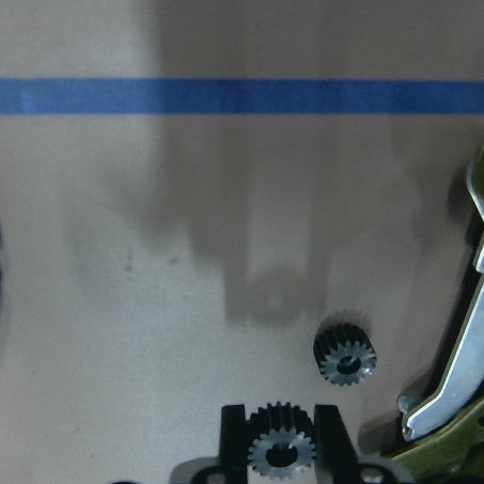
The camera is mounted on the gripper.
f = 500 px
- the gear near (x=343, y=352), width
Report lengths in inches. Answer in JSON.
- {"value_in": 0.8}
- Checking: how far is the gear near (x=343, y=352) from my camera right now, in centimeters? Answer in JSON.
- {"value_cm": 17.8}
